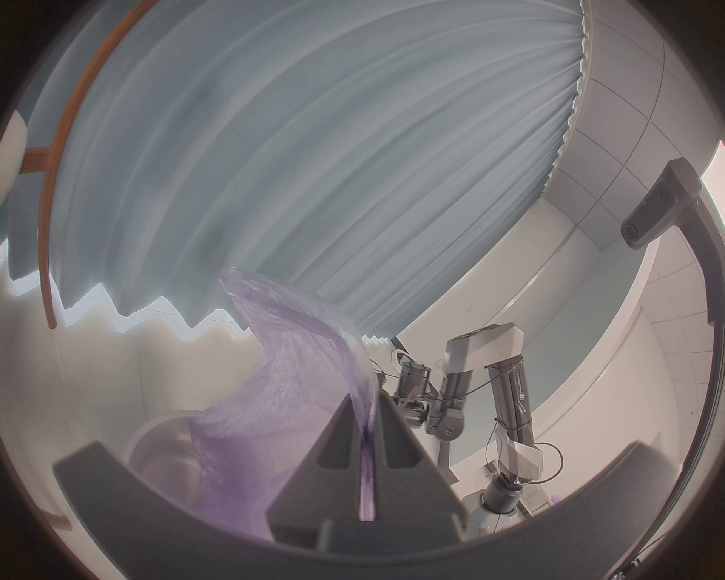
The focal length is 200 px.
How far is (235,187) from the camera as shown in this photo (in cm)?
35.6

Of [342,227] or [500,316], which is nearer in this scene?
[342,227]

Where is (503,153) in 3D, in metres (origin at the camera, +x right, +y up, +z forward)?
(0.701, 0.678, 0.707)

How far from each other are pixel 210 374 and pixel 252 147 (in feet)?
2.032

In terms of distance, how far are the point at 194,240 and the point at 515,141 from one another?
1.380 metres

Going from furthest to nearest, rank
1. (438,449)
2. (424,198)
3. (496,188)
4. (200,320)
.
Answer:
(438,449) → (496,188) → (424,198) → (200,320)

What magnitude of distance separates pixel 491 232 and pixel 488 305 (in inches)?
30.53

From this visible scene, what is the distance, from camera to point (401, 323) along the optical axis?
182.1 cm

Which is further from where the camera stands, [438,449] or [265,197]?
[438,449]

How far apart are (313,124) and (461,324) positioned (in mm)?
2004

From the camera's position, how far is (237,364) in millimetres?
586

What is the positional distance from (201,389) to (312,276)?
529 mm

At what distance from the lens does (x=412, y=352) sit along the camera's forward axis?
6.535ft

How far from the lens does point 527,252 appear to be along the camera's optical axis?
1649 millimetres

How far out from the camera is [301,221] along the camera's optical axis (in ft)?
1.735

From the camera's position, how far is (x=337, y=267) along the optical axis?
734 millimetres

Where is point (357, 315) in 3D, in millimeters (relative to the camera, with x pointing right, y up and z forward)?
(-29, -151, 1167)

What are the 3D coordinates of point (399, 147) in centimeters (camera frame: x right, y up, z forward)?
(11.1, 42.5, 49.3)

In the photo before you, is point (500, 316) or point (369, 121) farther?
point (500, 316)

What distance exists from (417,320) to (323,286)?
1.481 m

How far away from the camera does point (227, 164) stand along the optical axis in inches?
11.83

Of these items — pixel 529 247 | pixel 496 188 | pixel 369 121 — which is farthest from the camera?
pixel 529 247

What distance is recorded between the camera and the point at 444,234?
3.300 feet
